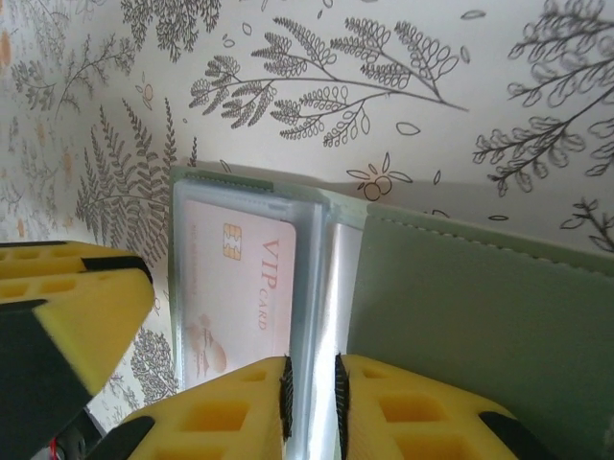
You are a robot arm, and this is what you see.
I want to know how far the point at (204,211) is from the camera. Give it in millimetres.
Depth: 137 millimetres.

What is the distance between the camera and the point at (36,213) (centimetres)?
It's roughly 32.3 centimetres from the lens.

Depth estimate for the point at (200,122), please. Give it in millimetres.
Approximately 150 millimetres.

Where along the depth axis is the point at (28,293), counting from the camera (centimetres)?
Depth: 11.4 centimetres.

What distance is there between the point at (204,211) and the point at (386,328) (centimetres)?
About 8.0 centimetres, straight-line.

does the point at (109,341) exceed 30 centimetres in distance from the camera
Nope.

